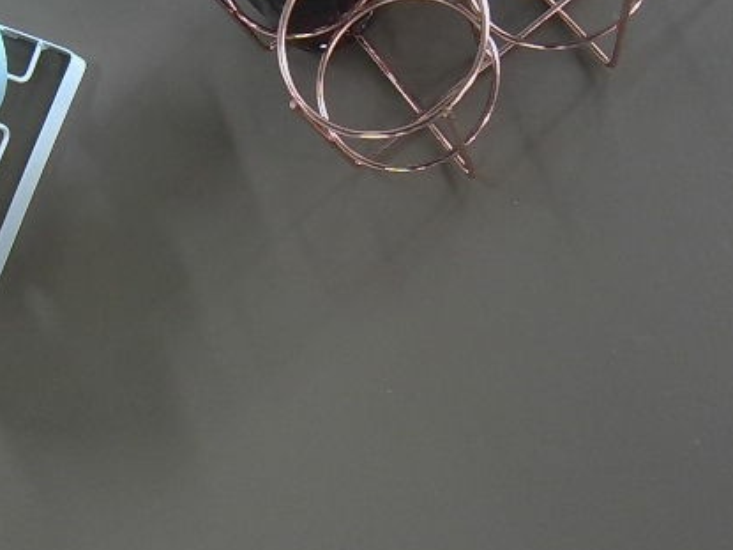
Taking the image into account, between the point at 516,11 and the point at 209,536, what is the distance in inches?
12.89

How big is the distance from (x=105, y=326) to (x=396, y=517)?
199 millimetres

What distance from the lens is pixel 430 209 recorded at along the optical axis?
17.27 inches

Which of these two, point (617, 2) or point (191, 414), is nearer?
point (617, 2)

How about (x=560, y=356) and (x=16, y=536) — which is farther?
(x=16, y=536)

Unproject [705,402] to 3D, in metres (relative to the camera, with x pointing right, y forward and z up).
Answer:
(0.161, 0.398, -0.061)

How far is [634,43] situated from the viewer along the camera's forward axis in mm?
424

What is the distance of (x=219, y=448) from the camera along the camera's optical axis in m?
0.450

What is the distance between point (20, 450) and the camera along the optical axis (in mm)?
478

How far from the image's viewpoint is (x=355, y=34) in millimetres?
453

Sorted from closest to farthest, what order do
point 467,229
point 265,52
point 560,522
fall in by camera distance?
point 560,522
point 467,229
point 265,52

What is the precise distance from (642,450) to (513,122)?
17.6cm

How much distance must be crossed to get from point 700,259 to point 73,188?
13.83 inches

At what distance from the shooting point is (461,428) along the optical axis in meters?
0.422

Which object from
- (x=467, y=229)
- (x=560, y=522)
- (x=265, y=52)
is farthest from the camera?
(x=265, y=52)

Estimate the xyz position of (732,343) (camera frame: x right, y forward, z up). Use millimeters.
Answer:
(174, 398, -33)

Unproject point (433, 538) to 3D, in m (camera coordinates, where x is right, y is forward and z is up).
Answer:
(0.034, 0.420, -0.134)

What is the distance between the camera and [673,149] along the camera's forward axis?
0.414 metres

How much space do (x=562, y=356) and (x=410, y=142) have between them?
0.138m

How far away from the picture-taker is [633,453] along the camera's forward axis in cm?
40.3

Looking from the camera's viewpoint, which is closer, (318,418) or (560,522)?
(560,522)

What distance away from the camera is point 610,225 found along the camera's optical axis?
417 millimetres

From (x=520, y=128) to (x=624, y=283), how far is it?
0.315ft
